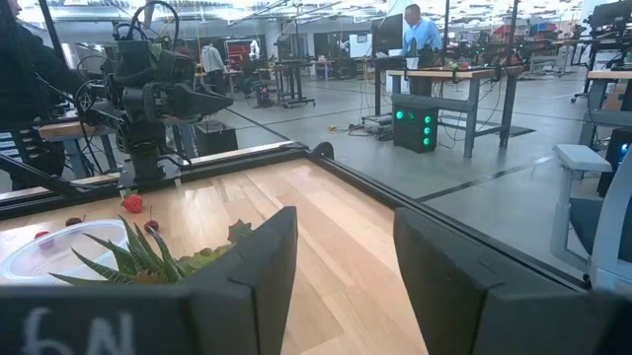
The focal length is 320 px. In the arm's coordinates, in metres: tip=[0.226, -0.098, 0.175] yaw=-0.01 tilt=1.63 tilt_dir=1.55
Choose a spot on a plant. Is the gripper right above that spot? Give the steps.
Plant: at (145, 267)
Spot straight below the gripper: below the image
Error right in the image ≈ -0.145 m
Error up in the image ≈ 0.111 m
Image right, in the arm's axes = (cos(yaw), sin(yaw)) = (cos(-0.01), sin(-0.01)) = (1.000, -0.010)
Image up, in the arm's axes = (-sin(yaw), cos(yaw)) = (0.010, 1.000)
Move = error right × image right + error up × image up = -0.145 × (1.000, -0.010) + 0.111 × (0.010, 1.000) = (-0.144, 0.112) m
Target = tip + move = (0.226, -0.098) + (-0.144, 0.112) = (0.082, 0.014) m
Distance to move = √((-0.144)² + 0.112²) = 0.182 m
Lined up (within 0.02 m)? 0.182 ≥ 0.02, so no
